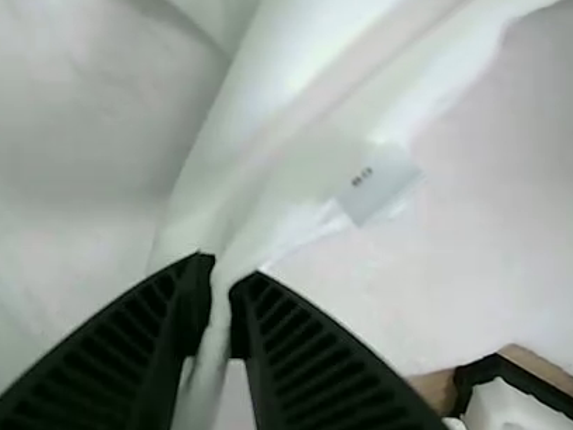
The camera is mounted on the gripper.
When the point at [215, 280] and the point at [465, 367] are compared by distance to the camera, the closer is the point at [215, 280].
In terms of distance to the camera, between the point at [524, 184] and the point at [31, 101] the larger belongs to the point at [524, 184].
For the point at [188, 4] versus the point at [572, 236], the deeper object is the point at [572, 236].
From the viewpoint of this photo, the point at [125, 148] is 17.1 cm away.
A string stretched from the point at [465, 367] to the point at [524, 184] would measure 7.3 cm.
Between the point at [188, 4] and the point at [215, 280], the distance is 6.9 cm.
